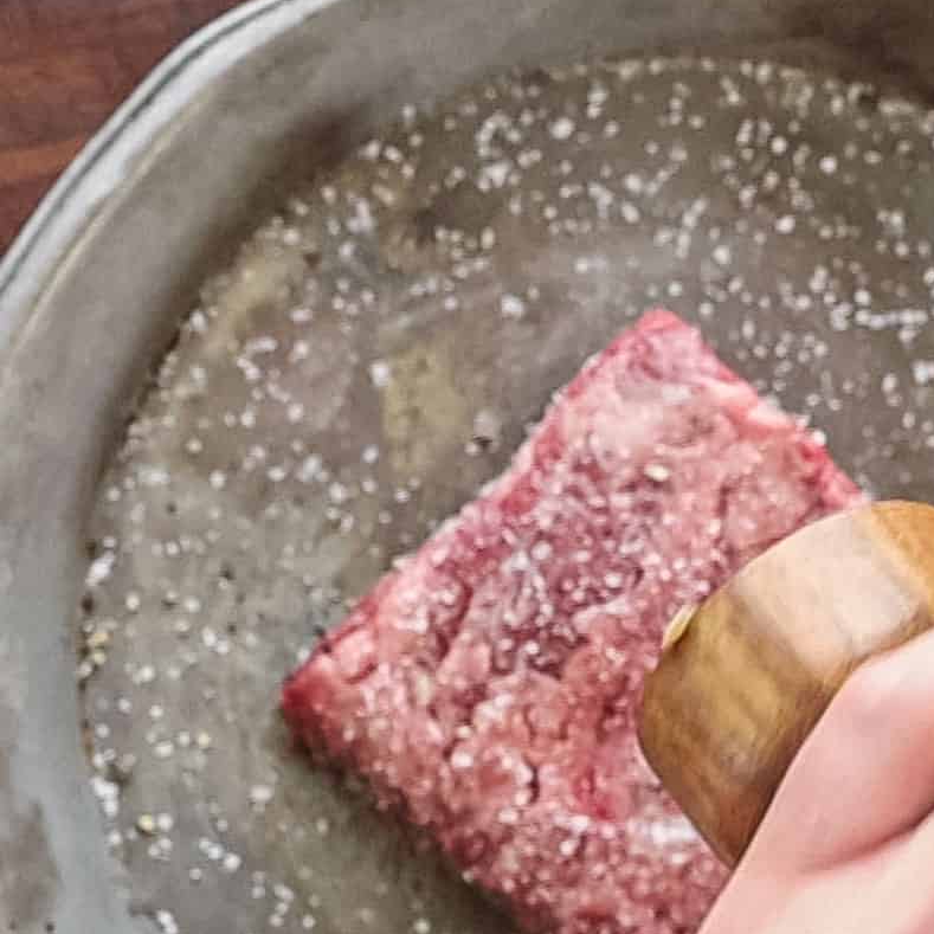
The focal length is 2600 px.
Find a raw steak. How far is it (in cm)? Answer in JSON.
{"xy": [571, 649], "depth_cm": 50.3}
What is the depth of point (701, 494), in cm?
50.5
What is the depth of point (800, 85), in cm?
53.6
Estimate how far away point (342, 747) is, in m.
0.509
